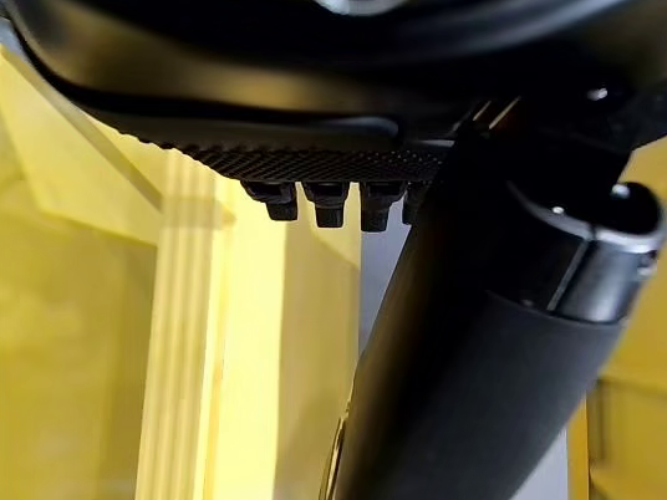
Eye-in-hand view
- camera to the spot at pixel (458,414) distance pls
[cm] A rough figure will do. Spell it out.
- Seven centimetres.
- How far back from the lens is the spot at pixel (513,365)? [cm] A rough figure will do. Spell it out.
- Six centimetres.
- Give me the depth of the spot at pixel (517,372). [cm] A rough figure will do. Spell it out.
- Six centimetres.
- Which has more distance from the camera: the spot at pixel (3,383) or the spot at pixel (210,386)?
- The spot at pixel (3,383).
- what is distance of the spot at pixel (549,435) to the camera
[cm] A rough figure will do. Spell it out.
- Seven centimetres.
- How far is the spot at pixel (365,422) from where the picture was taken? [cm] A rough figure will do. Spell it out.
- Eight centimetres.
